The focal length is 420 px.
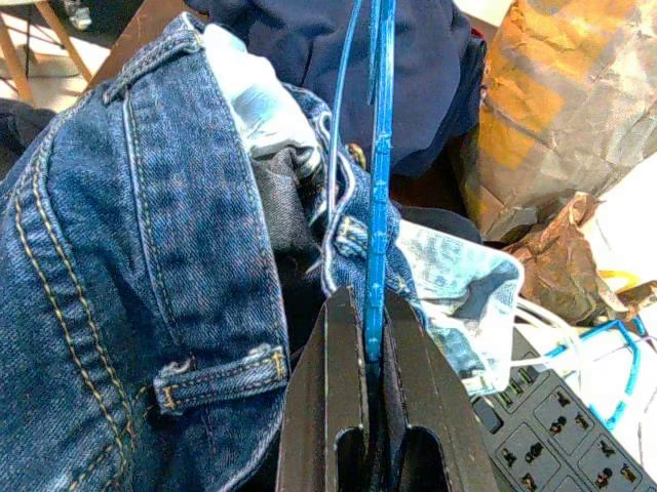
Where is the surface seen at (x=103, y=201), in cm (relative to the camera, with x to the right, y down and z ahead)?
(-8.6, -1.4, 16.0)

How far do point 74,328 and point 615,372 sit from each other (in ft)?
1.357

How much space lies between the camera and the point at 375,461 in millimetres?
72

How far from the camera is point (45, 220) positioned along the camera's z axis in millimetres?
148

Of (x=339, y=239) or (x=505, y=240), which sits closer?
(x=339, y=239)

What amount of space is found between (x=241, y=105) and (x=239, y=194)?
6.9 centimetres

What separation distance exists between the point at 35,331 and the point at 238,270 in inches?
2.72

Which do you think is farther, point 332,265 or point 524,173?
point 524,173

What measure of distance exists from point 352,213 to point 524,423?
20.9 centimetres

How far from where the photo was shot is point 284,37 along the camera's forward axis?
0.316 m

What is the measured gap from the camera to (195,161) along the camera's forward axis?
16.6cm

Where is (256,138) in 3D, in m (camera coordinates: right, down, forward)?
(-0.036, -0.051, 0.213)

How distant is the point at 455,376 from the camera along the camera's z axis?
0.073 metres

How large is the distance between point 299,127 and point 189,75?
0.063 metres

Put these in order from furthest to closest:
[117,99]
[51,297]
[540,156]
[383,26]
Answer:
[540,156] → [117,99] → [51,297] → [383,26]

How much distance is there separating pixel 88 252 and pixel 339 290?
0.109 m

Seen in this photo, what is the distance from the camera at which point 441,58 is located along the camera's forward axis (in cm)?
35.7

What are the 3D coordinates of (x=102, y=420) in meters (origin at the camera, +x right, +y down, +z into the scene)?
(-0.078, 0.064, 0.145)

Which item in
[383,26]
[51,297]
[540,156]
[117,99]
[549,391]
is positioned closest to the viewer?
[383,26]

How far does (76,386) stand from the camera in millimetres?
143

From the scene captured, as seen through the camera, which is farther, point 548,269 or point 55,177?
point 548,269

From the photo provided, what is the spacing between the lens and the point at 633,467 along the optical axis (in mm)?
267

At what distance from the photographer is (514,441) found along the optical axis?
10.18 inches
